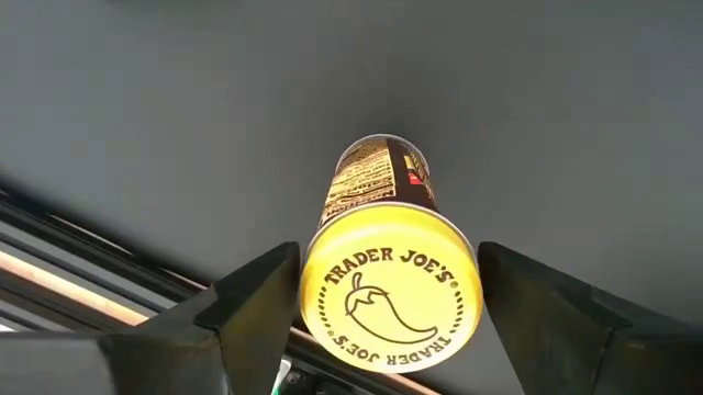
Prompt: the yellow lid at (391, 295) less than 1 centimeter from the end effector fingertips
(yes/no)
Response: no

